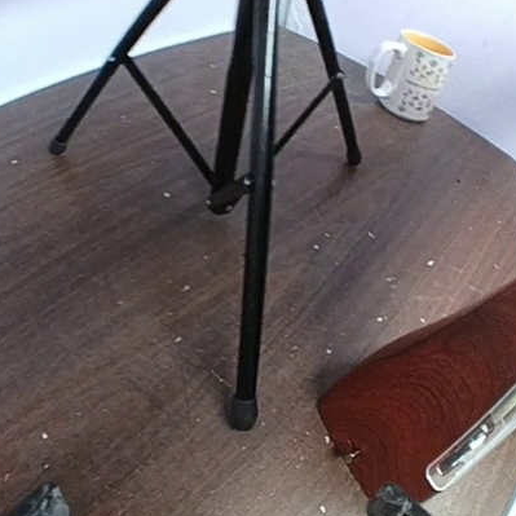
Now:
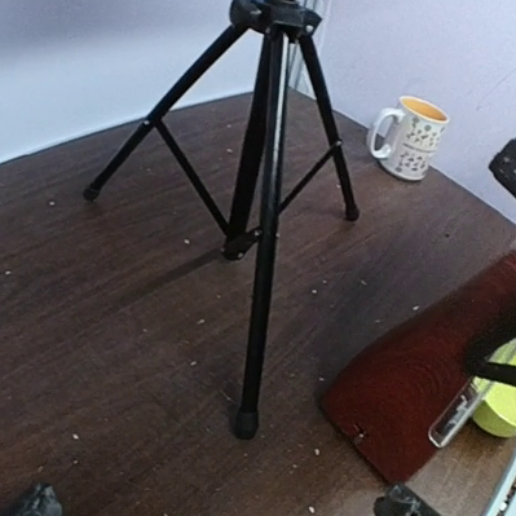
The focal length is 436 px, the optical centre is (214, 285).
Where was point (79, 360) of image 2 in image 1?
[46, 342]
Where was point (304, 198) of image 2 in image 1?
[299, 141]
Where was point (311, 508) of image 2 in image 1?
[322, 508]
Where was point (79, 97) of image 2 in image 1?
[43, 44]
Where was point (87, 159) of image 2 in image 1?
[54, 110]
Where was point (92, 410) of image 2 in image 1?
[62, 403]
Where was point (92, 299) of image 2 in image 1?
[59, 269]
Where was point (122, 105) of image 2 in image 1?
[92, 49]
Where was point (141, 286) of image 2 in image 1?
[115, 250]
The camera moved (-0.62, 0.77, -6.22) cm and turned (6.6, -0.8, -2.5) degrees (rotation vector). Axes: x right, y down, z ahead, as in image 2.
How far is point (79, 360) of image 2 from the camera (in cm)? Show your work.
In image 1: (46, 342)
Lens distortion: too large to triangulate
Estimated depth ~ 36.8 cm
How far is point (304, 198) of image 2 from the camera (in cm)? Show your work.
In image 1: (299, 141)
Lens distortion: too large to triangulate
Estimated depth ~ 58.0 cm
